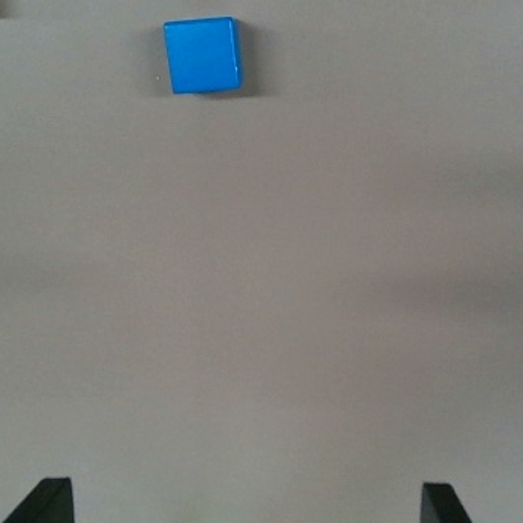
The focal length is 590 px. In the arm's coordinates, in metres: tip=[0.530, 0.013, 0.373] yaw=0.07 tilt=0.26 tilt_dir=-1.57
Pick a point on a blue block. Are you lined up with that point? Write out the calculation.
Blue block: pixel (202, 45)
Spot straight below the gripper: (284, 190)
Error right in the image ≈ -0.055 m
Error up in the image ≈ 0.118 m
Image right, in the arm's axes = (cos(yaw), sin(yaw)) = (cos(0.07), sin(0.07)) = (0.998, 0.070)
Image up, in the arm's axes = (-sin(yaw), cos(yaw)) = (-0.070, 0.998)
Move = error right · image right + error up · image up = -0.055 · (0.998, 0.070) + 0.118 · (-0.070, 0.998) = (-0.063, 0.114) m
Goal = tip + move = (0.530, 0.013) + (-0.063, 0.114) = (0.467, 0.127) m
Distance to move = √((-0.063)² + 0.114²) = 0.130 m
Lined up (within 0.02 m)? 0.130 ≥ 0.02, so no
